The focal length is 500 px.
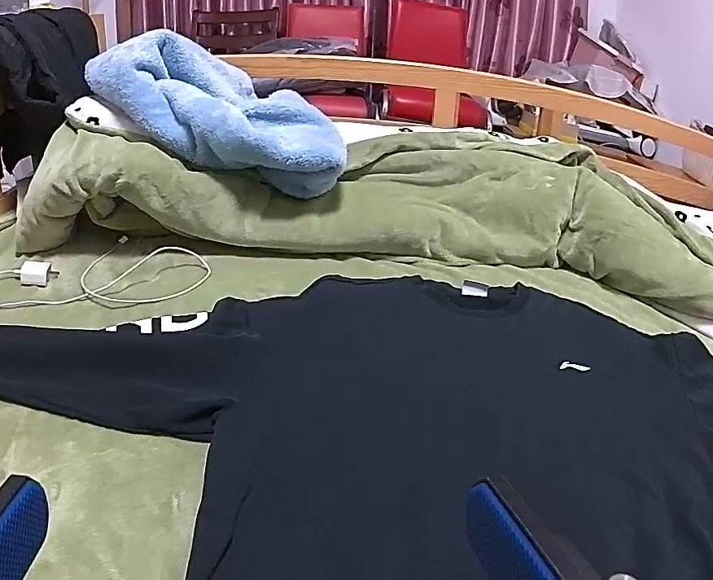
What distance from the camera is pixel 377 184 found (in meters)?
0.832

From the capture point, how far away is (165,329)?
0.551 metres

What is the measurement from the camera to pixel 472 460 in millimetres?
434

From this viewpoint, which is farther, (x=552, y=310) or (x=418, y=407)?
(x=552, y=310)

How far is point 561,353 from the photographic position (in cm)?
59.3

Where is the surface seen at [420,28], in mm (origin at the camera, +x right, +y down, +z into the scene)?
(338, -1188, 2068)

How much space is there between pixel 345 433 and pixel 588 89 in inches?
78.43

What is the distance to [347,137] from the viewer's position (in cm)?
86.2

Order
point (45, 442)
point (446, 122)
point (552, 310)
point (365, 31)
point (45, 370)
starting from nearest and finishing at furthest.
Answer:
1. point (45, 442)
2. point (45, 370)
3. point (552, 310)
4. point (446, 122)
5. point (365, 31)

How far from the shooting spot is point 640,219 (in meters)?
0.773

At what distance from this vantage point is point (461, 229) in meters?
0.784

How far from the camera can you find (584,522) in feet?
1.247

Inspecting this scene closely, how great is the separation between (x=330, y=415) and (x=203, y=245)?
1.366ft

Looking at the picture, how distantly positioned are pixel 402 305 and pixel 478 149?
0.394 m

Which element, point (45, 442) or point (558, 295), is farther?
point (558, 295)

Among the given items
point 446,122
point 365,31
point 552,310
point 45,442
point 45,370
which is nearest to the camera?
point 45,442

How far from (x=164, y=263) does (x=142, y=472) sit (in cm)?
39.2

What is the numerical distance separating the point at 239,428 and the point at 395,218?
1.482 ft

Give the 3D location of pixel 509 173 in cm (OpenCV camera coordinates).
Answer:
(27.4, -20.5, 84.4)

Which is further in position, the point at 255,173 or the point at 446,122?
the point at 446,122

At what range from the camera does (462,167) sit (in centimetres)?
85.0

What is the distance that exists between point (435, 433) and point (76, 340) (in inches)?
15.57

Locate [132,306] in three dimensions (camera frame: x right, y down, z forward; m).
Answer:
(-0.286, 0.019, 0.597)
